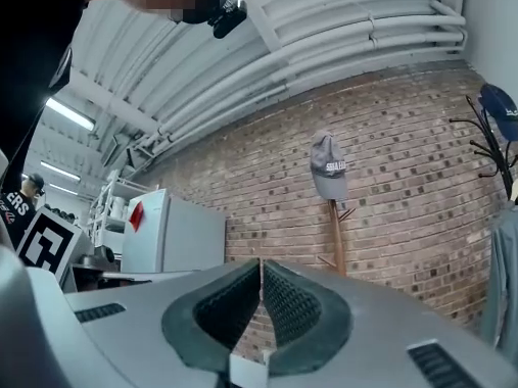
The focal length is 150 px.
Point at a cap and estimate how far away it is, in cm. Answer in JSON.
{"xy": [326, 157], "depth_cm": 52.0}
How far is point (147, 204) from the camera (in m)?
0.775
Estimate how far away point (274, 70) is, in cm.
133.3
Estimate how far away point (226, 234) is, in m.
1.188
